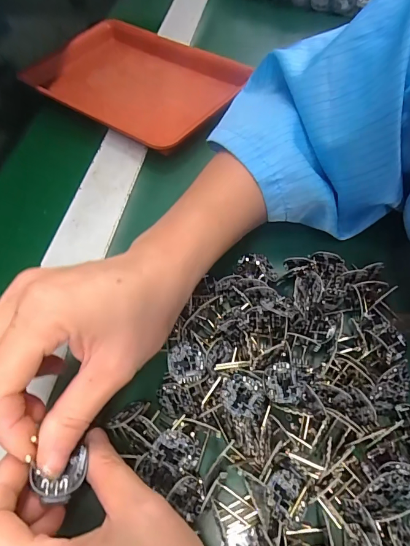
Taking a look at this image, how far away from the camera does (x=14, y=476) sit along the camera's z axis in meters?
0.15

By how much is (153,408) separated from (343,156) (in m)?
0.20

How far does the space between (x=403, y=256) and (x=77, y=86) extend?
1.279 ft

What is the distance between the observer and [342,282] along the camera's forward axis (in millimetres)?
253

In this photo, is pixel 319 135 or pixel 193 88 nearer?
pixel 319 135

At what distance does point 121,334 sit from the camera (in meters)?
0.17

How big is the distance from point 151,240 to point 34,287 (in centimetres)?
7.6

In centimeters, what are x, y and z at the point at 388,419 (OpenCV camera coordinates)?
(11.0, 8.7, 21.8)

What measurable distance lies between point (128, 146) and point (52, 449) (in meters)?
0.29

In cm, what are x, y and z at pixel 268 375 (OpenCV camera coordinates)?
(3.7, 5.9, 21.0)

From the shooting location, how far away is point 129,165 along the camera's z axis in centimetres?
34.8

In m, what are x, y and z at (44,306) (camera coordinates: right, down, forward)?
(-0.066, 0.014, 0.149)

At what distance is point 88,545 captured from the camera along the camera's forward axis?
13.1 centimetres

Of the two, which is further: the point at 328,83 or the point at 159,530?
the point at 328,83

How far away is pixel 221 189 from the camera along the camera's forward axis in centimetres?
23.4

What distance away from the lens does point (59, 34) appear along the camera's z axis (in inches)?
24.73

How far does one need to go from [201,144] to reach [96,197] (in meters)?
0.11

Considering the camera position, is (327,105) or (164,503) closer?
(164,503)

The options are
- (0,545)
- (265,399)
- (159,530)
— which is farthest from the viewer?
(265,399)

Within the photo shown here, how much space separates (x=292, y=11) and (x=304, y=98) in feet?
1.24

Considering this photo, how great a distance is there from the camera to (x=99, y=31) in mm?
469

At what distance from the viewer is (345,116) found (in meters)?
0.23

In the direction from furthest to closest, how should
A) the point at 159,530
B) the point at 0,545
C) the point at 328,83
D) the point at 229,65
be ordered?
the point at 229,65 → the point at 328,83 → the point at 159,530 → the point at 0,545
